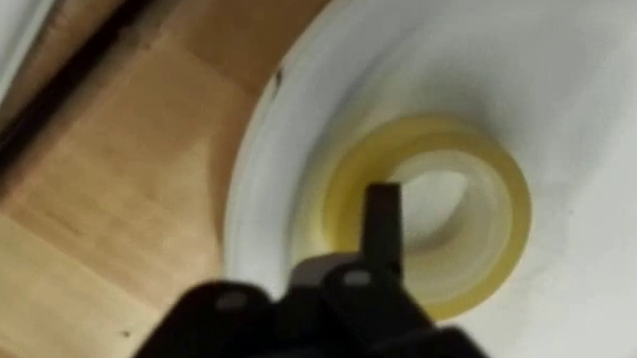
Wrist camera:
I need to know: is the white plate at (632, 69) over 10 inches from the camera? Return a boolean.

False

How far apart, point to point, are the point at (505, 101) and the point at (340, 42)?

1.7 inches

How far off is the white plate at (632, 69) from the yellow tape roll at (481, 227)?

2.0 inches

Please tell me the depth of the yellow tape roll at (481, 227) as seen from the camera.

7.1 inches

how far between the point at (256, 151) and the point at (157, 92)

1.0 inches

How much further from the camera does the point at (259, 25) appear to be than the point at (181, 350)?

2.5 inches

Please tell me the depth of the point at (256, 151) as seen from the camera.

6.5 inches

